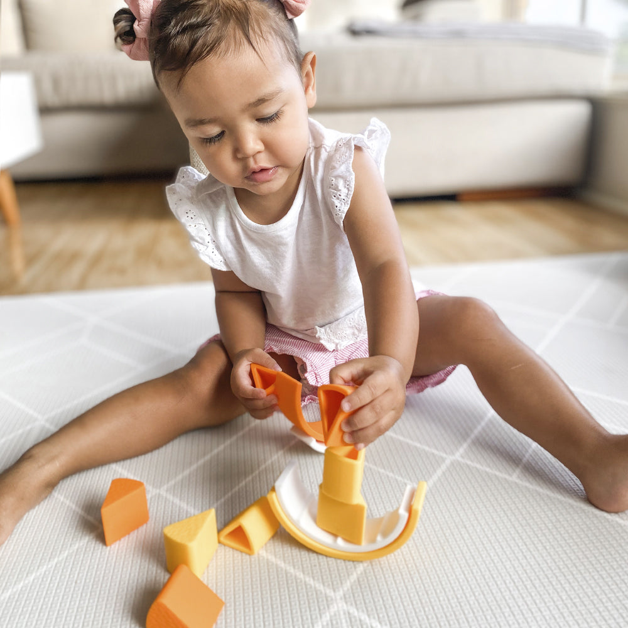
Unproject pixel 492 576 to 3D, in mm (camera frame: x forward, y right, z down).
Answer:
(463, 137, 202)

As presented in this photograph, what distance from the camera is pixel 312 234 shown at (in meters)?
0.64

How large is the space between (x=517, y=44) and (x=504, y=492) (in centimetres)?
153

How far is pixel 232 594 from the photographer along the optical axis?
1.51 feet

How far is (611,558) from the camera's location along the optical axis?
0.48m

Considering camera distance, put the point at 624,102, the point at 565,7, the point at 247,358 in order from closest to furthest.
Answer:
the point at 247,358, the point at 624,102, the point at 565,7

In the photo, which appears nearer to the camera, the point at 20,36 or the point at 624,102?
the point at 624,102

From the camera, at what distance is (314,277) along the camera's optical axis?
662mm

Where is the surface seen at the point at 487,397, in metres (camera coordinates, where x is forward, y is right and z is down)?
(0.63, 0.18, 0.09)

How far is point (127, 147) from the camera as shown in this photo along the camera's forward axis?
7.27ft

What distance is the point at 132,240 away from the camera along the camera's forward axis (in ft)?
5.13

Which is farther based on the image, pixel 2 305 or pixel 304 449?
pixel 2 305

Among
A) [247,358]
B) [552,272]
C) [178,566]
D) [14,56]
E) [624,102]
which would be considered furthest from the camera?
[14,56]

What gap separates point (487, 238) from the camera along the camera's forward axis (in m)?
1.48

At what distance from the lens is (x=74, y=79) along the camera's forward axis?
1.99 meters

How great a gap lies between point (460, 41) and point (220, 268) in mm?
1349

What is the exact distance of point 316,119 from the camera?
1.71 m

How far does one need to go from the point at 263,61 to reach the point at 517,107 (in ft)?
4.79

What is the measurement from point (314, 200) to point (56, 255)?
1041mm

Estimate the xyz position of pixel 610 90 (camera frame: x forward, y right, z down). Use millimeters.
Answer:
(1825, 901, -678)

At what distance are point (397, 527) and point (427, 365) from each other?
227 millimetres

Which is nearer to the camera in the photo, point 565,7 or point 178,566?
point 178,566

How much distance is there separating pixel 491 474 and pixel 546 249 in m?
0.90
